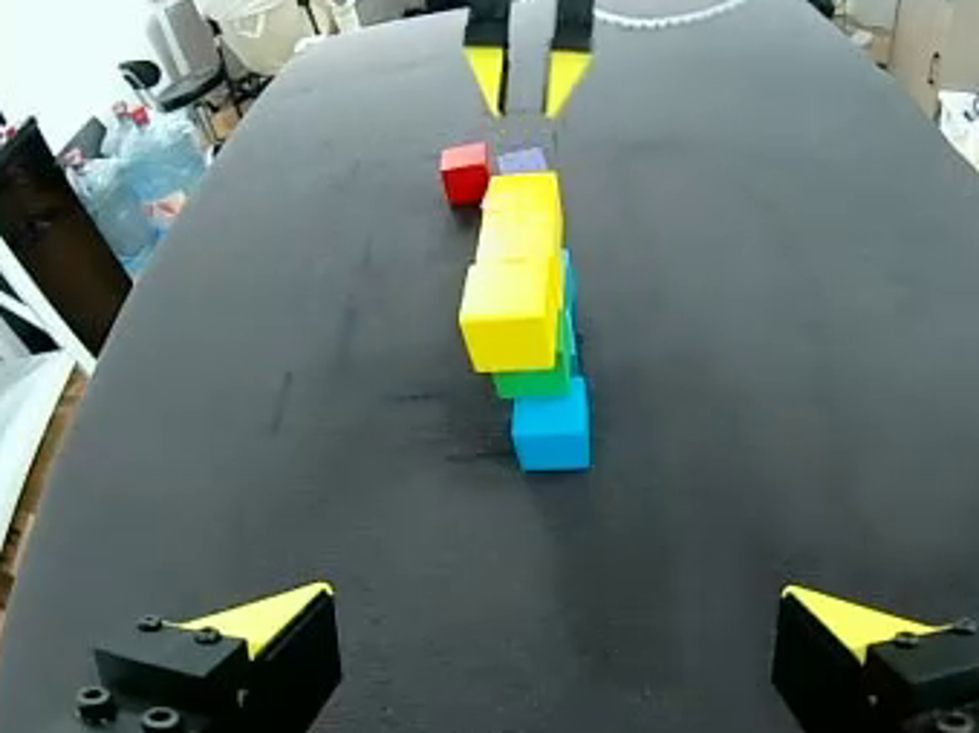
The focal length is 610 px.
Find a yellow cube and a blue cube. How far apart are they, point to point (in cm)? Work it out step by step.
Yellow cube: at (509, 301), depth ≈ 21.1 cm
Blue cube: at (547, 425), depth ≈ 24.8 cm
Difference across the image ≈ 4.8 cm
Depth difference = 24.8 - 21.1 = 3.7 cm
Straight-line distance = √(difference across the image² + depth difference²) = √(4.8² + 3.7²) = 6.1 cm
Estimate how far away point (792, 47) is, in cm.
53.7
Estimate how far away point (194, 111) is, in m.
1.935
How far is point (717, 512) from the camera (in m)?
0.248
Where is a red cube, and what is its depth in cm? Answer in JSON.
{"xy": [472, 160], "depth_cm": 38.5}
